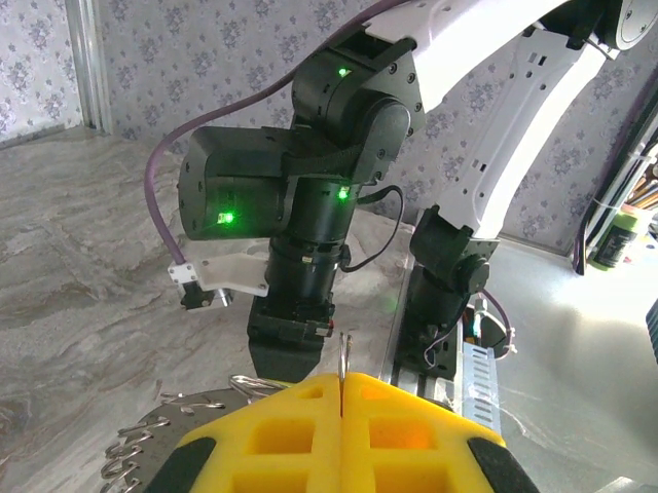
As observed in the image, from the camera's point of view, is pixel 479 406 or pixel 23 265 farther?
pixel 23 265

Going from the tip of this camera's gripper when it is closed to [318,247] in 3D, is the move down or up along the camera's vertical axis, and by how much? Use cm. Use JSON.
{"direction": "up", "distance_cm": 3.5}

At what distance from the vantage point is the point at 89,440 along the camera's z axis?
323 millimetres

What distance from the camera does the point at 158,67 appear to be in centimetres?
80.5

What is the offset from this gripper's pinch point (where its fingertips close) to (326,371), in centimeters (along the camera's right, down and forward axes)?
(-0.9, 9.6, 33.2)

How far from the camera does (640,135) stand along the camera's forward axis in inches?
24.09

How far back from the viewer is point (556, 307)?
601mm

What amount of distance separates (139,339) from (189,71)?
58.9 centimetres

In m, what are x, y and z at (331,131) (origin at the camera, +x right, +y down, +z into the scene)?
(-0.002, -0.073, 0.255)

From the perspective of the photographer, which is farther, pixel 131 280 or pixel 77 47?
pixel 77 47

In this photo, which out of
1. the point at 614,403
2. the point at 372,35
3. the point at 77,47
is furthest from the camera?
the point at 77,47

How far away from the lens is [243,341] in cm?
43.6

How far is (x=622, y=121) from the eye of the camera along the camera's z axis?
0.635 metres

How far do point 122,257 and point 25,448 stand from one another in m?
0.249

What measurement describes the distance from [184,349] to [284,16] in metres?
0.587

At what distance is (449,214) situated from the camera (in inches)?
16.82

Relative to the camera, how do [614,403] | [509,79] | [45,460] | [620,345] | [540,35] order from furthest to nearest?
[620,345] → [614,403] → [509,79] → [540,35] → [45,460]

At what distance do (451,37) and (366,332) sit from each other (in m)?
0.330

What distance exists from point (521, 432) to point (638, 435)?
5.46 inches

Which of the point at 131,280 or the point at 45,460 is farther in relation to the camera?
the point at 131,280

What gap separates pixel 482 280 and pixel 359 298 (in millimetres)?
160

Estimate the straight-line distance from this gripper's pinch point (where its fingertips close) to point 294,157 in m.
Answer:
0.176

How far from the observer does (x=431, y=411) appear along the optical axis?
7.2 centimetres

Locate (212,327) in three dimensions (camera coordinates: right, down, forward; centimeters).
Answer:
(-13.4, 8.8, 44.5)

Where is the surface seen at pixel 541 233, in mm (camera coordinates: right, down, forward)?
(391, -26, 756)

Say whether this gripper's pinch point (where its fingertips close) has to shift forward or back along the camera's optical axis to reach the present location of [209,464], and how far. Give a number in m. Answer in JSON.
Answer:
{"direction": "back", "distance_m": 0.035}

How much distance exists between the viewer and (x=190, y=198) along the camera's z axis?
0.257m
